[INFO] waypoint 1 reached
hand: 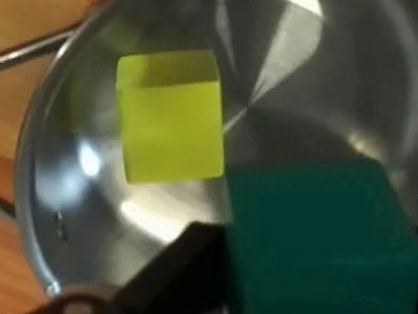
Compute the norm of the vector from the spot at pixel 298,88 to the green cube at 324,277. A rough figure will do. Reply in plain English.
The distance separating the spot at pixel 298,88 and the green cube at 324,277 is roughly 12 cm.
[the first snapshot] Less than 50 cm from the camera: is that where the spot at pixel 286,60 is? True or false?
true
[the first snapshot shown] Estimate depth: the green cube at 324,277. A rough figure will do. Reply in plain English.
Relative to the camera, the green cube at 324,277 sits at a depth of 13 cm.
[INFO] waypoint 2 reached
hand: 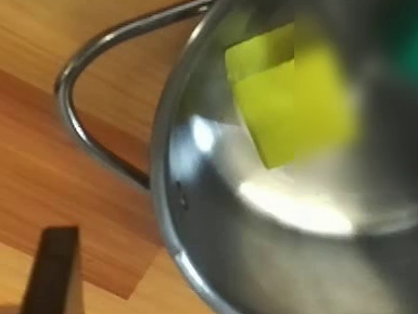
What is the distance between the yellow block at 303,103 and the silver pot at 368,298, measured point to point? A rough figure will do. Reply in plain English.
The yellow block at 303,103 and the silver pot at 368,298 sit about 6 cm from each other.
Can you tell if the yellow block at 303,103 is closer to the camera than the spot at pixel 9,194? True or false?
true
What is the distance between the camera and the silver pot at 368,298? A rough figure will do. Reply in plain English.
From where the picture was taken, the silver pot at 368,298 is about 23 cm away.
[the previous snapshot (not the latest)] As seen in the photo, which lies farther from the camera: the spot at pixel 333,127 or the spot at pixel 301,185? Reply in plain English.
Ranking the spot at pixel 333,127 and the spot at pixel 301,185 by depth, the farther comes out as the spot at pixel 333,127.
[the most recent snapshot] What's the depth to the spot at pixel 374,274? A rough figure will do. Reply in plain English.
The estimated depth of the spot at pixel 374,274 from the camera is 24 cm.
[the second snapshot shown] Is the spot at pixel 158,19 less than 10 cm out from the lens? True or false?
false
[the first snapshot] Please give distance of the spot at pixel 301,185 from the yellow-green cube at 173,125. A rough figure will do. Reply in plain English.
In the real scene, the spot at pixel 301,185 and the yellow-green cube at 173,125 are separated by 7 cm, point to point.
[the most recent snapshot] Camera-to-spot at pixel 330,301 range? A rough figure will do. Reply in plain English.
From the lens, the spot at pixel 330,301 is about 23 cm away.
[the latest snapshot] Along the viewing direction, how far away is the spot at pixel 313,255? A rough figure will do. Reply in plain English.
The photo places the spot at pixel 313,255 at a depth of 24 cm.
